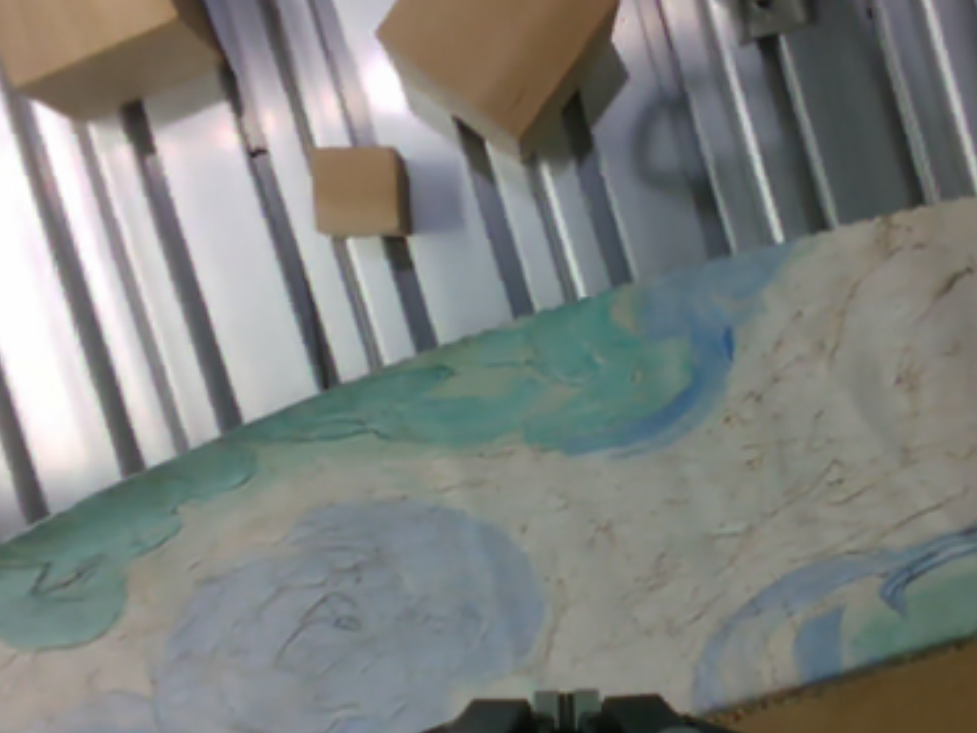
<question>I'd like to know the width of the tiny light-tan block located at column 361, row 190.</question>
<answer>32 mm</answer>
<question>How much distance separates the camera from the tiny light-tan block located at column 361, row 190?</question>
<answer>422 mm</answer>
